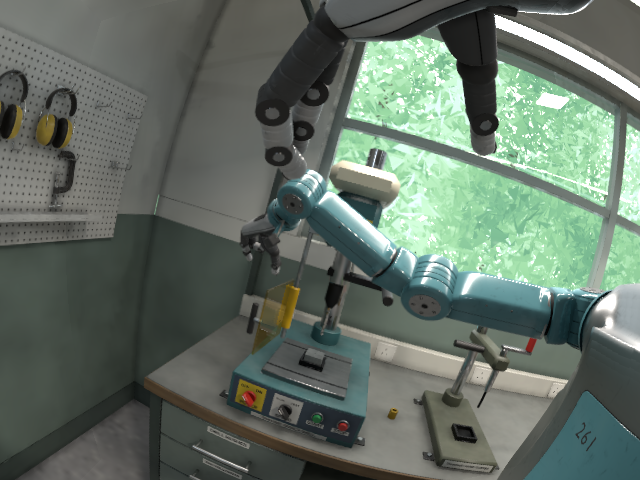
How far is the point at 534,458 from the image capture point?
31.9 centimetres

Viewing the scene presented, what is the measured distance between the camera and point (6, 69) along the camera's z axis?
1.639 feet

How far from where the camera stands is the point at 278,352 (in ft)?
2.863

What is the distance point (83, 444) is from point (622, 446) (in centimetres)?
191.6

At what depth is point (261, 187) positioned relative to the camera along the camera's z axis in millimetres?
1387

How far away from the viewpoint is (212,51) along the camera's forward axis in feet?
4.588

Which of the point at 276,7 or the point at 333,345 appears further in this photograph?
the point at 276,7

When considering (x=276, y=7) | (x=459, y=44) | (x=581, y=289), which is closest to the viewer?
(x=459, y=44)

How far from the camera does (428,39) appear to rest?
13.002ft

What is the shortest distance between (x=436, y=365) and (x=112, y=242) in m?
1.502

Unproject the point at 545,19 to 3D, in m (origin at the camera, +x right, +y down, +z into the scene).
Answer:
(1.155, -1.130, 1.099)

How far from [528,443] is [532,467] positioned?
0.064 meters

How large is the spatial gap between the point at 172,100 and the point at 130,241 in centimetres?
69.9

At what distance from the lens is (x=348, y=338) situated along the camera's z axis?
1.165 m

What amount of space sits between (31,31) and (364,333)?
1620 millimetres

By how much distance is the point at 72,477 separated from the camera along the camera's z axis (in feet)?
2.820

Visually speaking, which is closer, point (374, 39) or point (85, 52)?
point (374, 39)

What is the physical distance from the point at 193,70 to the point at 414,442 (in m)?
1.800

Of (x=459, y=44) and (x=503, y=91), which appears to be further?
(x=503, y=91)

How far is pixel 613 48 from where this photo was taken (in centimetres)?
102.5

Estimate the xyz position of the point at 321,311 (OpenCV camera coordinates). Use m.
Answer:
(0.006, 0.307, 1.368)

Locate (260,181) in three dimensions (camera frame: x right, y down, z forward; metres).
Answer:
(-0.261, -0.256, 1.387)

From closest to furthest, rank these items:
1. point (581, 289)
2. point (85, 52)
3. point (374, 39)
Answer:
point (374, 39), point (581, 289), point (85, 52)
